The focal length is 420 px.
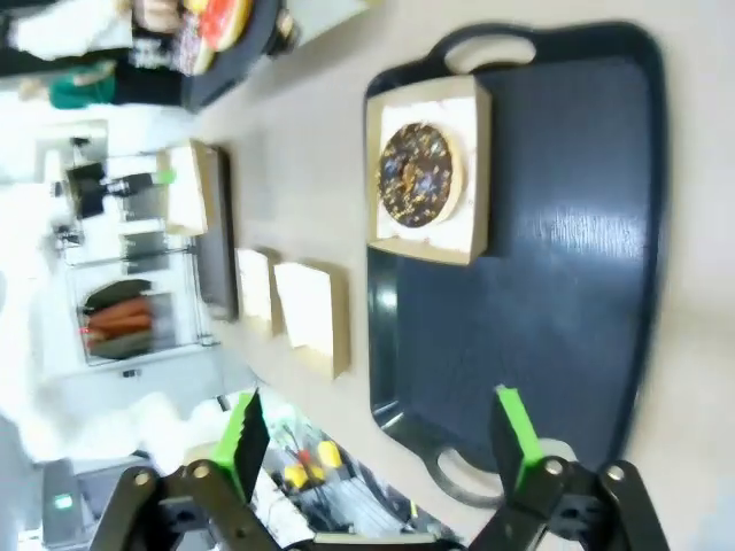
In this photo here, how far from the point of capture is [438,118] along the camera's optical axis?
32.6cm

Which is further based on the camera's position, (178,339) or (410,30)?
(178,339)

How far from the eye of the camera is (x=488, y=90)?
0.306 m

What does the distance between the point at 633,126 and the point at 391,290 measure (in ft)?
0.939

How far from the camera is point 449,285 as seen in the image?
378 mm

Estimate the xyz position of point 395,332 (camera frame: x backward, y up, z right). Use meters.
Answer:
(-0.447, -0.051, 0.029)

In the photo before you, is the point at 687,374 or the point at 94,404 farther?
the point at 94,404

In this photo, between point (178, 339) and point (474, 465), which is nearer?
point (474, 465)

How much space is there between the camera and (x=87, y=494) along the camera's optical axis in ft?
11.291

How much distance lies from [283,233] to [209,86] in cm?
25.6

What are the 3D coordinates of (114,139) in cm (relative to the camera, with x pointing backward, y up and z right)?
(-345.9, 146.6, -255.6)

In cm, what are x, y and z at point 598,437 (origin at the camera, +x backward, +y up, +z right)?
(-27.2, -11.8, 17.8)

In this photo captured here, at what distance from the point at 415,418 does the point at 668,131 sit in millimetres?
371

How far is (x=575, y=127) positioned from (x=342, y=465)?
84.9 cm

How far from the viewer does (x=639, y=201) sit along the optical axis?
9.02 inches

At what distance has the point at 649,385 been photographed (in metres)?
0.239

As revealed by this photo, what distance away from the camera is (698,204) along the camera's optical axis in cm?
19.8

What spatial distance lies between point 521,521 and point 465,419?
0.334m

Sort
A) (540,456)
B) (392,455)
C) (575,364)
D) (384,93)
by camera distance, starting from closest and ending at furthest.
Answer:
(540,456) → (575,364) → (384,93) → (392,455)

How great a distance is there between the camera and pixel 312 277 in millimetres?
543

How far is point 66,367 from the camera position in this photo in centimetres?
340.4

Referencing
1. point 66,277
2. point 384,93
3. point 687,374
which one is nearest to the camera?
point 687,374

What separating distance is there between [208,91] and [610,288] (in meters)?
0.522
